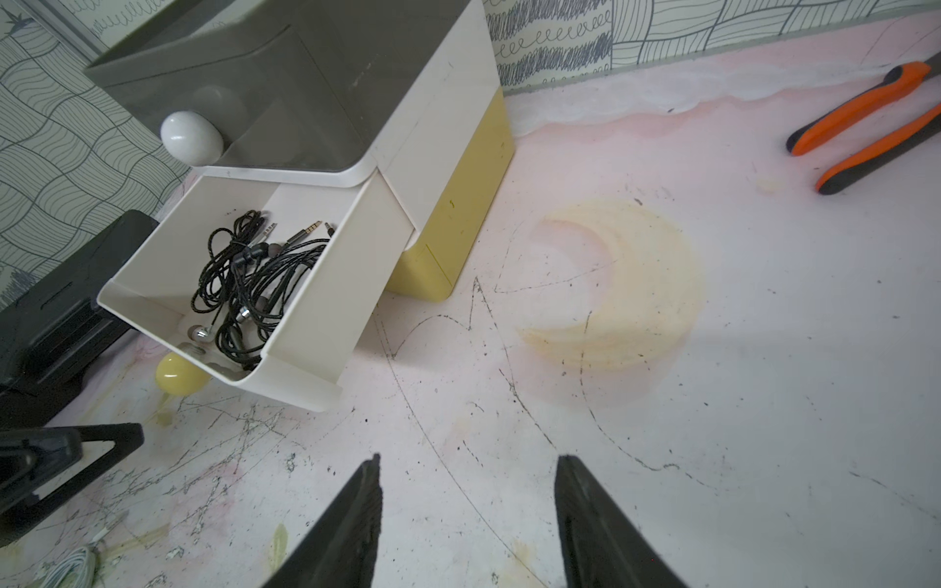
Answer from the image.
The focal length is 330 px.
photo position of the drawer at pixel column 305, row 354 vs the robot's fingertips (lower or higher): higher
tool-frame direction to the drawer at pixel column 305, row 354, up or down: down
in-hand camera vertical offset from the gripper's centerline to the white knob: up by 8 centimetres
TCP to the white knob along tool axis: 14 centimetres
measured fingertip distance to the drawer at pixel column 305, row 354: 12 centimetres
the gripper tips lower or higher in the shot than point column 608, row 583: higher
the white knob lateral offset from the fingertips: left by 16 centimetres
